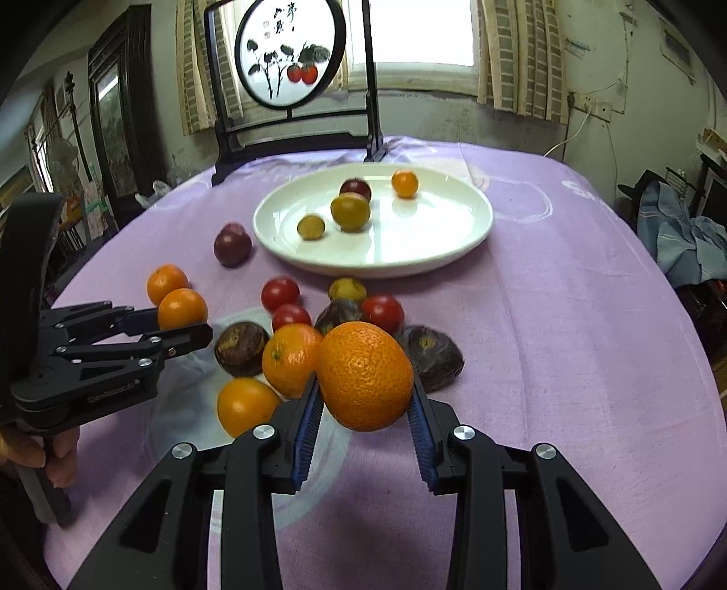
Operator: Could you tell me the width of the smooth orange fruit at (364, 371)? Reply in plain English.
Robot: The breadth of the smooth orange fruit at (364, 371) is about 0.035 m.
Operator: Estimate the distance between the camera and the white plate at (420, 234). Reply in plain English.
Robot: Looking through the camera, the white plate at (420, 234) is about 0.274 m away.
